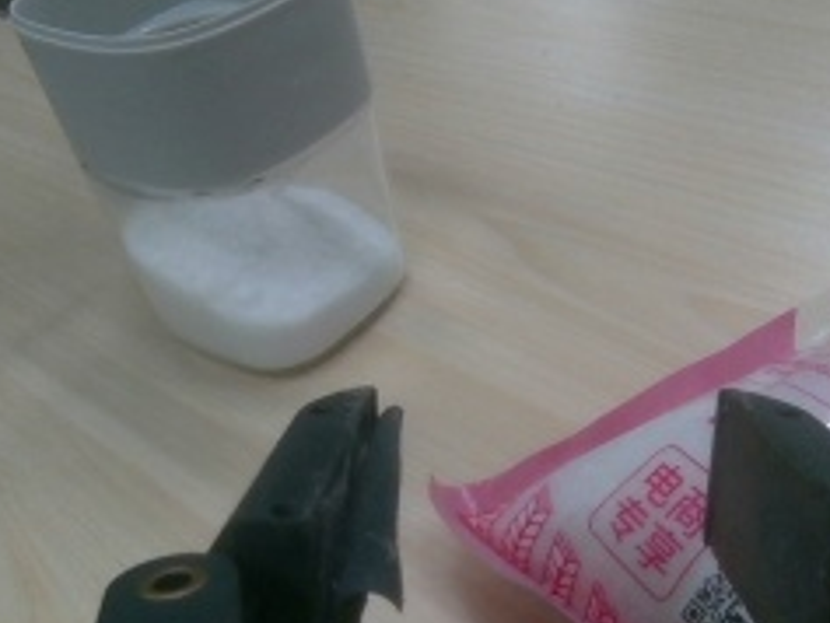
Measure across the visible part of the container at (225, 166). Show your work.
Actual span ≈ 7.8 cm
Edges: (96, 185), (375, 132)
Span in the image = √((375 − 96)² + (185 − 132)²) = 284 px
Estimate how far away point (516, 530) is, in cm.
16.9
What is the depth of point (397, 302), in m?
0.259
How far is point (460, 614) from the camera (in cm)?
17.7
